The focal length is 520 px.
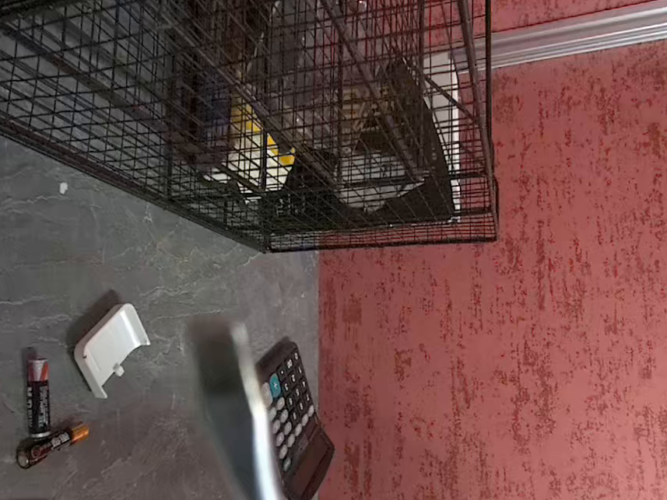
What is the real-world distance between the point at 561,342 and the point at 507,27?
40.8cm

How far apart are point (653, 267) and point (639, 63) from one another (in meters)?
0.253

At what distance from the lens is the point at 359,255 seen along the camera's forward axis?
80.1 centimetres

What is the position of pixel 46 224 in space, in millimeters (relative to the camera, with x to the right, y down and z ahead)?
(-172, -13, 315)

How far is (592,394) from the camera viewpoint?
666 millimetres

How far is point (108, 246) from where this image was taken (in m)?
0.363

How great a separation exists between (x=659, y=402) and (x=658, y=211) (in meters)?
0.225

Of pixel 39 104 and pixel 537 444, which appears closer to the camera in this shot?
pixel 39 104

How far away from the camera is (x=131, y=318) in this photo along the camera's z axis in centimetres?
36.3

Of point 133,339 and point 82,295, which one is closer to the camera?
point 82,295

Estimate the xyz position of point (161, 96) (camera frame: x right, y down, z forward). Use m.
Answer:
(-0.136, -0.111, 0.427)

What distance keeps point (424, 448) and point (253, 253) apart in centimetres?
37.2

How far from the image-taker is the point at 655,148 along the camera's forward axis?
69.3 cm

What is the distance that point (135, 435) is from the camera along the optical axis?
1.212 feet

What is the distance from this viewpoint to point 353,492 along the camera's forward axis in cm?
74.4

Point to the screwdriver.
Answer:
(258, 473)

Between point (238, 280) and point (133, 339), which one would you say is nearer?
point (133, 339)

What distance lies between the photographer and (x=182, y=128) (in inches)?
17.71
